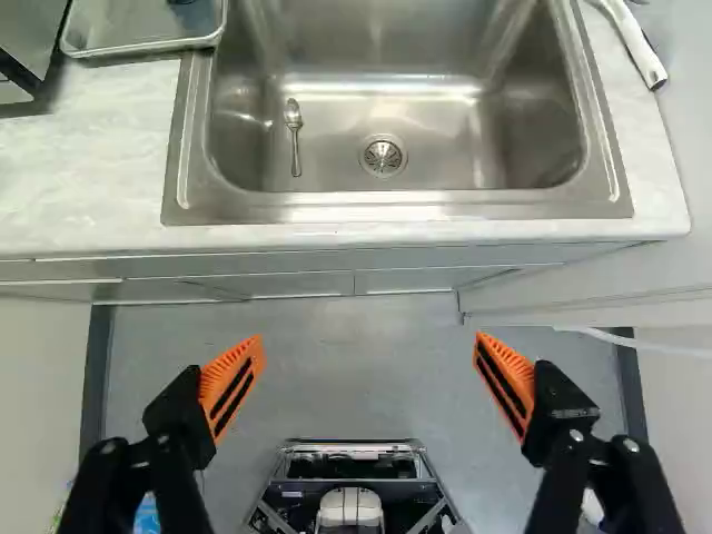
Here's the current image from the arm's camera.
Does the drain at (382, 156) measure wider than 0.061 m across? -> yes
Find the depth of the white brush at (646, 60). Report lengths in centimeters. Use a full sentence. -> The z-distance from the camera to the white brush at (646, 60) is 39.0 cm.
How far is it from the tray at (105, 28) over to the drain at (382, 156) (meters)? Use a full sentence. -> The distance of the tray at (105, 28) from the drain at (382, 156) is about 0.504 m.
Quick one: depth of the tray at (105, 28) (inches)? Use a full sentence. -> Measured from the camera, the tray at (105, 28) is 15.2 in away.
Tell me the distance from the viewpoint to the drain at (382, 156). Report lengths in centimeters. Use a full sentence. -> Looking through the camera, the drain at (382, 156) is about 61.0 cm away.
